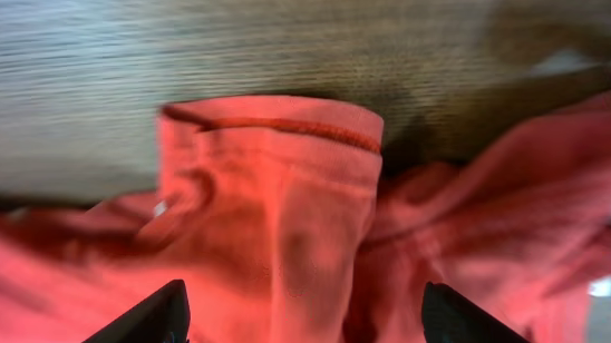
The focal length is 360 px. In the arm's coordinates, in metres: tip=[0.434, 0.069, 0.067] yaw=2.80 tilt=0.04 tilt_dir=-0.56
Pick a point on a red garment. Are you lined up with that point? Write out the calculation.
Red garment: at (306, 260)
Going straight down, the gripper lands at: (318, 203)
Error right in the picture: about -0.004 m
Error up in the picture: about -0.021 m
Picture right, in the arm's axes = (cos(yaw), sin(yaw)) = (cos(2.80), sin(2.80)) = (-0.942, 0.335)
Picture up, in the arm's axes = (-sin(yaw), cos(yaw)) = (-0.335, -0.942)
Move = error right * picture right + error up * picture up = -0.004 * (-0.942, 0.335) + (-0.021) * (-0.335, -0.942) = (0.011, 0.018) m
Target = tip + move = (0.434, 0.069) + (0.011, 0.018) = (0.445, 0.087) m
Length of the move = sqrt(0.011^2 + 0.018^2) = 0.021 m
Lined up (within 0.02 m)? 0.021 >= 0.02, so no
